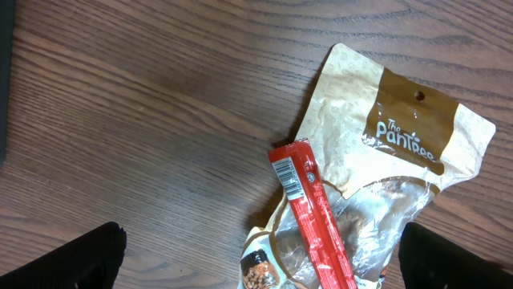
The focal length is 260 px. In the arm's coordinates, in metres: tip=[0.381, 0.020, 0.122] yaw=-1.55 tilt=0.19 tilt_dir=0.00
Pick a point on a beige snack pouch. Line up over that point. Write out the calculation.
Beige snack pouch: pixel (399, 140)
Spot straight below the gripper: (255, 145)
Offset right in the picture ≈ 0.106 m
Offset up in the picture ≈ 0.013 m
Picture right, in the arm's axes = (cos(yaw), sin(yaw)) = (cos(-1.55), sin(-1.55)) = (0.021, -1.000)
Picture up, in the arm's axes = (-sin(yaw), cos(yaw)) = (1.000, 0.021)
Move = offset right × picture right + offset up × picture up = 0.106 × (0.021, -1.000) + 0.013 × (1.000, 0.021) = (0.015, -0.106) m
Target = tip + move = (0.381, 0.020) + (0.015, -0.106) = (0.396, -0.086) m
Distance to move = √(0.015² + (-0.106)²) = 0.107 m
Lined up to begin with (within 0.02 m)? 0.107 ≥ 0.02, so no
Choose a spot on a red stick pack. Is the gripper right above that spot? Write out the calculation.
Red stick pack: pixel (292, 160)
Spot straight below the gripper: (255, 145)
Offset right in the picture ≈ 0.029 m
Offset up in the picture ≈ -0.006 m
Picture right, in the arm's axes = (cos(yaw), sin(yaw)) = (cos(-1.55), sin(-1.55)) = (0.021, -1.000)
Picture up, in the arm's axes = (-sin(yaw), cos(yaw)) = (1.000, 0.021)
Move = offset right × picture right + offset up × picture up = 0.029 × (0.021, -1.000) + (-0.006) × (1.000, 0.021) = (-0.005, -0.029) m
Target = tip + move = (0.381, 0.020) + (-0.005, -0.029) = (0.376, -0.009) m
Distance to move = √((-0.005)² + (-0.029)²) = 0.029 m
Lined up (within 0.02 m)? 0.029 ≥ 0.02, so no
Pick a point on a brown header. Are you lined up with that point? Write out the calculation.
Brown header: pixel (410, 119)
Spot straight below the gripper: (255, 145)
Offset right in the picture ≈ 0.116 m
Offset up in the picture ≈ 0.028 m
Picture right, in the arm's axes = (cos(yaw), sin(yaw)) = (cos(-1.55), sin(-1.55)) = (0.021, -1.000)
Picture up, in the arm's axes = (-sin(yaw), cos(yaw)) = (1.000, 0.021)
Move = offset right × picture right + offset up × picture up = 0.116 × (0.021, -1.000) + 0.028 × (1.000, 0.021) = (0.030, -0.115) m
Target = tip + move = (0.381, 0.020) + (0.030, -0.115) = (0.411, -0.095) m
Distance to move = √(0.030² + (-0.115)²) = 0.119 m
Lined up (within 0.02 m)? 0.119 ≥ 0.02, so no
